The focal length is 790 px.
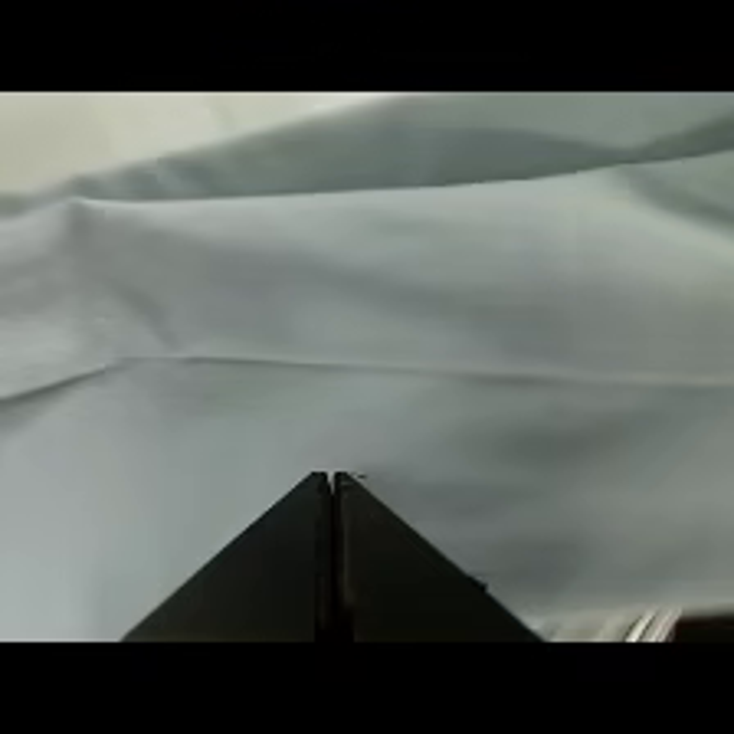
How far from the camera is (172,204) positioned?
0.856 feet

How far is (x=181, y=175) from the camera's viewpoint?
0.867ft

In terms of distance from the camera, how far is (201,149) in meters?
0.27

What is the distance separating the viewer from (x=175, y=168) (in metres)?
0.26

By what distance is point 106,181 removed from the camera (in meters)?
0.25

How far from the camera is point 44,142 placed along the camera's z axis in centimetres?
23.5

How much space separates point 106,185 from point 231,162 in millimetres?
48

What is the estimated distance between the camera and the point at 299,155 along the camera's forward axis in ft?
0.95

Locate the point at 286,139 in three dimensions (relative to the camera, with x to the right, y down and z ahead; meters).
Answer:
(-0.020, -0.089, 0.289)

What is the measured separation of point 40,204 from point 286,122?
98mm

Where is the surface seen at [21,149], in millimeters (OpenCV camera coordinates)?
(-94, -68, 231)

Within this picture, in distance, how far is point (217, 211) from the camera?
269 mm

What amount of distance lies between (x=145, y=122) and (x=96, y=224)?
0.125 feet

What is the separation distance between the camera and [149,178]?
0.26 meters

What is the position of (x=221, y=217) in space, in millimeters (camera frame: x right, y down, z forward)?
(-41, -55, 269)
